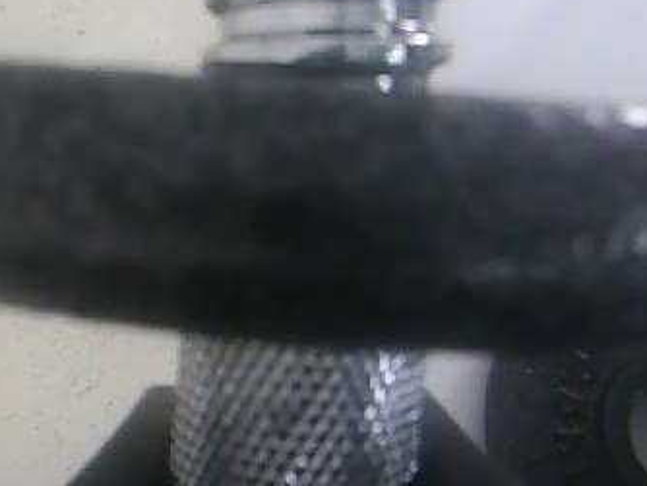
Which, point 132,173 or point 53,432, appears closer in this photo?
point 132,173

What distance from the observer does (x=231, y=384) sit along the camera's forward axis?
0.281 ft

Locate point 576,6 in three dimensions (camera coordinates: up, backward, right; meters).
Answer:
(0.075, -0.304, 0.080)

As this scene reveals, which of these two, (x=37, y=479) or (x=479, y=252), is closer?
(x=479, y=252)

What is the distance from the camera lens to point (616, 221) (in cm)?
7.0

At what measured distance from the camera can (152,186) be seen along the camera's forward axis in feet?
0.218

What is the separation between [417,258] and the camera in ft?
0.218

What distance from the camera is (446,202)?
6.7cm

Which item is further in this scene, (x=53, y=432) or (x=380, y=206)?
(x=53, y=432)

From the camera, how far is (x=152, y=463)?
0.093 metres

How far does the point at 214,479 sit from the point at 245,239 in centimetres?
3.1

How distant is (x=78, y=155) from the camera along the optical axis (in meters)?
0.067

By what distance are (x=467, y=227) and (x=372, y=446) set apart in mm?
29

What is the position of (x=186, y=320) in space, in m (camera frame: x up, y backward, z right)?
(-0.006, -0.069, -0.010)

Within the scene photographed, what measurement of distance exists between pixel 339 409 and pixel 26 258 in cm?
3.1

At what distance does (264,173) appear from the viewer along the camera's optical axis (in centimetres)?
6.6
